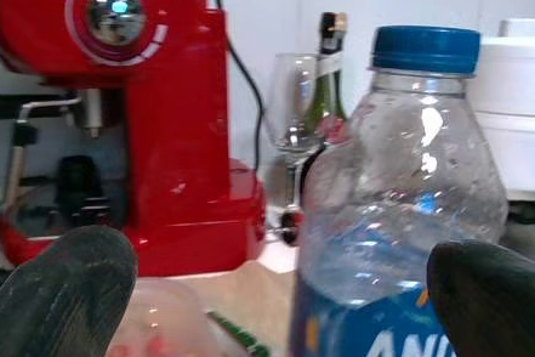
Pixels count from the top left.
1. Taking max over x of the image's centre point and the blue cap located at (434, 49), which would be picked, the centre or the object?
the object
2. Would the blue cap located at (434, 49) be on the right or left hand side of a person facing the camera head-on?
left
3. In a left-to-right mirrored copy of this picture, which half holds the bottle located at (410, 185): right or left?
left
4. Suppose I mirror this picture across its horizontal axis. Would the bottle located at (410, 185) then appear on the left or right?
right
